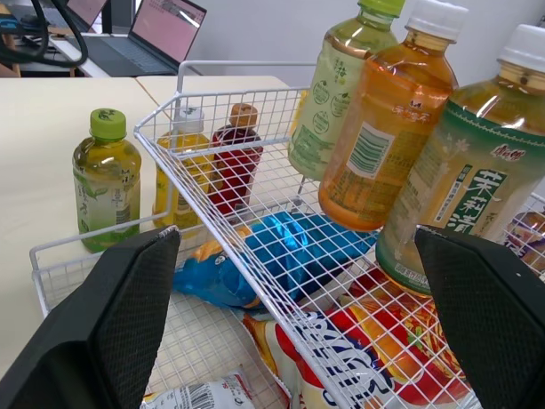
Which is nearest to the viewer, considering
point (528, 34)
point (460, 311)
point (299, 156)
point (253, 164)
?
point (460, 311)

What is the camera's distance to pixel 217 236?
7.41 inches

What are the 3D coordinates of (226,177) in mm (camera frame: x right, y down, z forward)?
(-52, -31, 395)

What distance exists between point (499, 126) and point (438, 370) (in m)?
0.188

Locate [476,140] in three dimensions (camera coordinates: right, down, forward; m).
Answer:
(0.101, -0.031, 0.169)

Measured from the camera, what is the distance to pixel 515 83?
6.67 inches

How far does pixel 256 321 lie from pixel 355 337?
0.087 meters

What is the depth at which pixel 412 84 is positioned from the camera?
204mm

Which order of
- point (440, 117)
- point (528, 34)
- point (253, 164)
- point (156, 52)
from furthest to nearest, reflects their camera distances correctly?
point (156, 52), point (253, 164), point (440, 117), point (528, 34)

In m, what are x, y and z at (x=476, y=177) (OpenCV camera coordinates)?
(0.105, -0.014, 0.177)

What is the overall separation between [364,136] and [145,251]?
18.6 cm

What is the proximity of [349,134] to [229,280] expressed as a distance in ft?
0.450

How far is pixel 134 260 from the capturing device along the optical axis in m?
0.073

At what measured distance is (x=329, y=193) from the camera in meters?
0.265

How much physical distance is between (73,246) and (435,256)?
0.373 m

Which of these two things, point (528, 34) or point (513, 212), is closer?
point (528, 34)

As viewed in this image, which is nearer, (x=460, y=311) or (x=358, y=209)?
(x=460, y=311)

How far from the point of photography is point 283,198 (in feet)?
1.682

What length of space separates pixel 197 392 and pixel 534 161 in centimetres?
25.3

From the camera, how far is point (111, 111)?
316 millimetres

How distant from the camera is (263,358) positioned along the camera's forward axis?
288mm

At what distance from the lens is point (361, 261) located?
33.8 cm

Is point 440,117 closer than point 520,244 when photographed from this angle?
Yes
